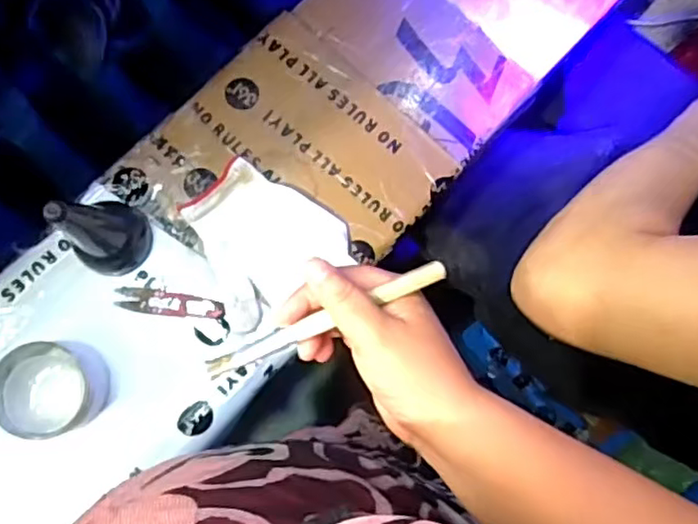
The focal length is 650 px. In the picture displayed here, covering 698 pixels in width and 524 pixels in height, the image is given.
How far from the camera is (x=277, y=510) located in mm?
345

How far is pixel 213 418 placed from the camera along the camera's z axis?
23.82 inches

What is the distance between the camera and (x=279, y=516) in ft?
1.118

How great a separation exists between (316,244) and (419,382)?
311 millimetres

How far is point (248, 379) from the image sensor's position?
2.002ft

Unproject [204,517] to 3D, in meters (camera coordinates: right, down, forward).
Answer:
(-0.075, 0.134, 0.340)

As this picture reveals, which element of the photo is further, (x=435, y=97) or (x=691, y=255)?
(x=435, y=97)

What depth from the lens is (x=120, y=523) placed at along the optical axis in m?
0.357

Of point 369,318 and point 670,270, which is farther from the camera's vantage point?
point 670,270

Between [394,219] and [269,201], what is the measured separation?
12.6 centimetres

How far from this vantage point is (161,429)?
1.989 ft

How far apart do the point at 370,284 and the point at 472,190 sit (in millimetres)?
477

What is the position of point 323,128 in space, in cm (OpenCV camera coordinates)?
(-2.6, -13.6, 65.3)

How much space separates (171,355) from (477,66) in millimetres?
426

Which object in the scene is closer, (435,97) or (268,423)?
(435,97)

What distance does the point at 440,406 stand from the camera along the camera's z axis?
34.1 centimetres

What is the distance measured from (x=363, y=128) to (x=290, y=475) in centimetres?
38.2

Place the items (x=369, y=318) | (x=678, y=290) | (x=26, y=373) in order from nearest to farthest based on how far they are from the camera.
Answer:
(x=369, y=318)
(x=678, y=290)
(x=26, y=373)

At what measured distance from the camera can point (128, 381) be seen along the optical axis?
1.999 feet

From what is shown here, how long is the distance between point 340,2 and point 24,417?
50.5 cm

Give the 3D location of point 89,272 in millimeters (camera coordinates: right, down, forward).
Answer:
(-246, 10, 614)

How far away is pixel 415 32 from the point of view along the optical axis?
0.678 metres

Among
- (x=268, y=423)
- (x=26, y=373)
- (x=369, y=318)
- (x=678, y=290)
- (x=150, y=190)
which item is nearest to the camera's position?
(x=369, y=318)
